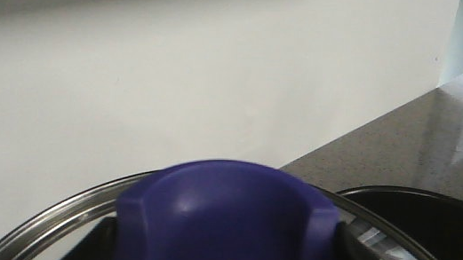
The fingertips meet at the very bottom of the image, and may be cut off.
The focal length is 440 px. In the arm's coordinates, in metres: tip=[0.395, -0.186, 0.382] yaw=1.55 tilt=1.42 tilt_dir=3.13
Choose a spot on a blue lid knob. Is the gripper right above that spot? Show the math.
Blue lid knob: at (223, 256)
Where the gripper would land: (222, 251)
Error right in the image ~ 0.000 m
Error up in the image ~ -0.007 m
Image right, in the arm's axes = (cos(yaw), sin(yaw)) = (cos(1.55), sin(1.55)) = (0.021, 1.000)
Image up, in the arm's axes = (-sin(yaw), cos(yaw)) = (-1.000, 0.021)
Move = error right * image right + error up * image up = 0.000 * (0.021, 1.000) + (-0.007) * (-1.000, 0.021) = (0.007, 0.000) m
Goal = tip + move = (0.395, -0.186) + (0.007, 0.000) = (0.402, -0.186) m
Distance to move = sqrt(0.007**2 + 0.000**2) = 0.007 m
Lined up (within 0.02 m)? 0.007 < 0.02, so yes
